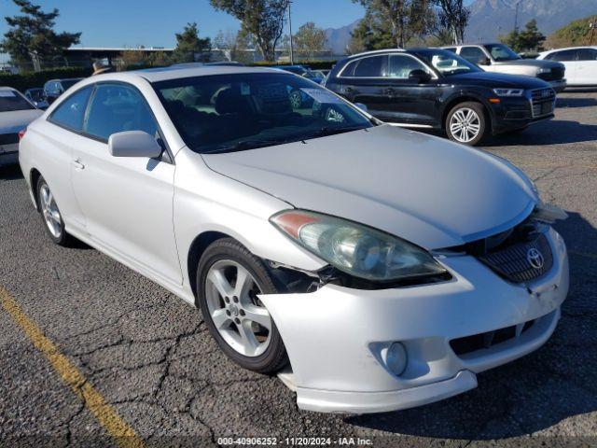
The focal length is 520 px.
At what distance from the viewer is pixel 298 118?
142 inches

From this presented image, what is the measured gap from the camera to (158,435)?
2.31 m

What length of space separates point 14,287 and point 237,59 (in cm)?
4917

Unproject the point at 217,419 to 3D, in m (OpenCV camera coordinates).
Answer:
(-0.37, 0.89, 2.38)

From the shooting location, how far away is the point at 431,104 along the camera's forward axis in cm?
869

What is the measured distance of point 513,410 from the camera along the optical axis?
2307 mm

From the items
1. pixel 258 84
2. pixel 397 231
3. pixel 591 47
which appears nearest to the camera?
pixel 397 231

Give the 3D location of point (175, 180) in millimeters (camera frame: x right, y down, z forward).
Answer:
(-677, -239, 2883)

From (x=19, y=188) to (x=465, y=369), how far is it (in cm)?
734

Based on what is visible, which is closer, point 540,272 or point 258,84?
point 540,272

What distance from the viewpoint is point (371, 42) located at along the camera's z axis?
201 feet

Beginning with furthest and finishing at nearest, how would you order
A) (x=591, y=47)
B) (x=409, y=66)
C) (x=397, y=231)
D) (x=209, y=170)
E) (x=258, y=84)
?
(x=591, y=47), (x=409, y=66), (x=258, y=84), (x=209, y=170), (x=397, y=231)

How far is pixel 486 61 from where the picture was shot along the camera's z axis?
46.3 ft

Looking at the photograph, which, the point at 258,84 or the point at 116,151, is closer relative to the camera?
the point at 116,151

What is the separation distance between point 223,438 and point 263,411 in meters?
0.23

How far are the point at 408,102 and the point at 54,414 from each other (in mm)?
7751

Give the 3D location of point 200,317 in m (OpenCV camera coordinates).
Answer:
(-0.63, 0.60, 3.33)

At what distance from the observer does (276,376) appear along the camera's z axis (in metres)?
2.63

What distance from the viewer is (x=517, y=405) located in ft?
7.66

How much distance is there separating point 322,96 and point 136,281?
1.98m

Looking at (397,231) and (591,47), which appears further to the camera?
(591,47)

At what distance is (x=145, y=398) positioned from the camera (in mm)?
2576

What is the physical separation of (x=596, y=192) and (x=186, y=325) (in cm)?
450
